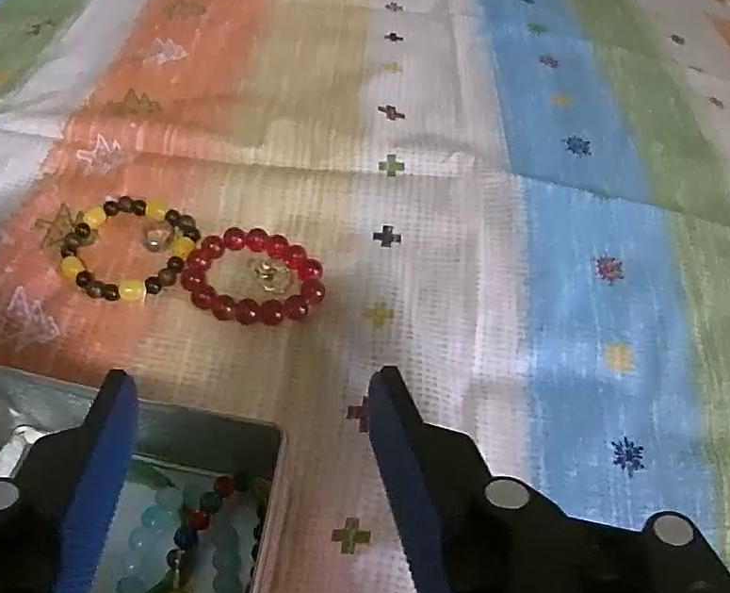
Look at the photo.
distance from camera to point (250, 319)? A rough figure will do. 12 inches
Give a pixel on the open metal tin, and its distance along the optical axis in inches. (268, 535), 7 inches
quick check: point (232, 527) or point (709, 41) closer to cam? point (232, 527)
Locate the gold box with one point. There isn't a gold box in this view.
